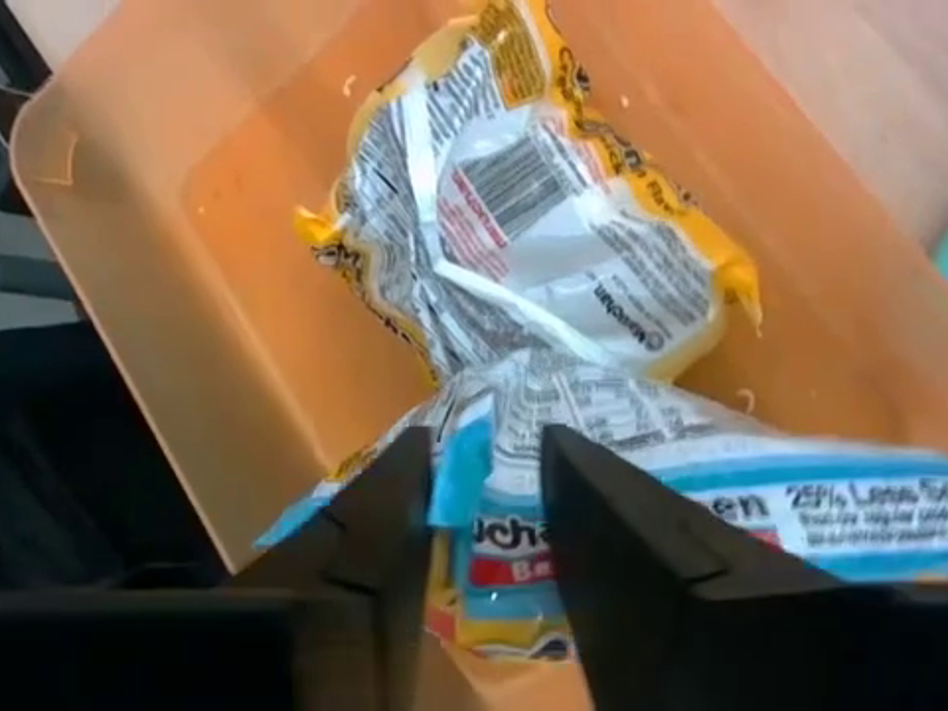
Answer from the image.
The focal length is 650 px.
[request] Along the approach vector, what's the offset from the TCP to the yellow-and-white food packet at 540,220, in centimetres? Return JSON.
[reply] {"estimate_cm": 8.1}
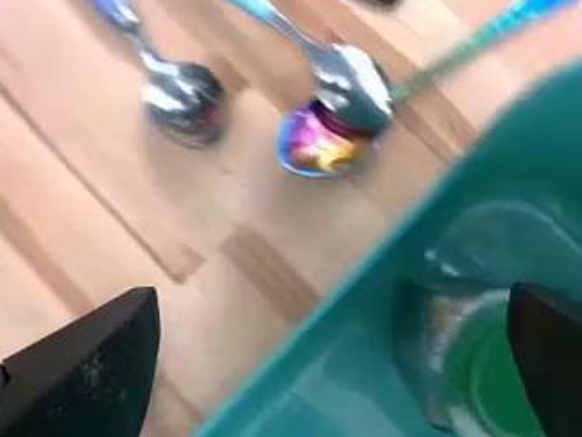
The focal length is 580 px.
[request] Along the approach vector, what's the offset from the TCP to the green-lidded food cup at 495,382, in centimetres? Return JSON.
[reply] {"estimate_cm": 3.0}
